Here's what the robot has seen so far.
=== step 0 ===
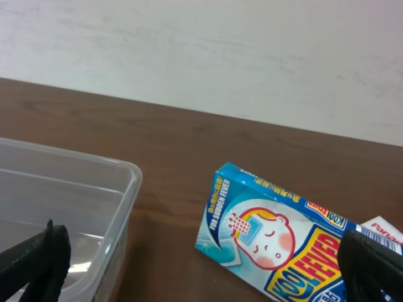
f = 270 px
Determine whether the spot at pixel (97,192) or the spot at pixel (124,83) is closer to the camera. Measured from the camera, the closer of the spot at pixel (97,192) and the spot at pixel (124,83) is the spot at pixel (97,192).
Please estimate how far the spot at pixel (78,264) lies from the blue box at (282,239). Measured point to point, the spot at pixel (78,264) and the blue box at (282,239) are 19.0 cm apart.
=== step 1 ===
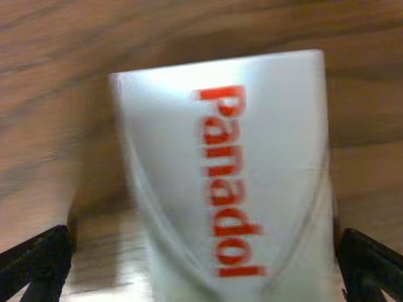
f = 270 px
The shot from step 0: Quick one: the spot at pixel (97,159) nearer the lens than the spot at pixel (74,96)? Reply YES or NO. YES.
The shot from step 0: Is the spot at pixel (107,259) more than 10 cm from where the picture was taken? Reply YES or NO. YES.
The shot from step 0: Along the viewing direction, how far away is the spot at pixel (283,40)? Looking through the camera, the spot at pixel (283,40) is about 51.0 cm away.
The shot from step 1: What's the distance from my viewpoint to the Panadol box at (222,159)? The depth of the Panadol box at (222,159) is 8.0 cm.
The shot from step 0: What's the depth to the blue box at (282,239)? Judging by eye, the blue box at (282,239) is 23.3 cm from the camera.
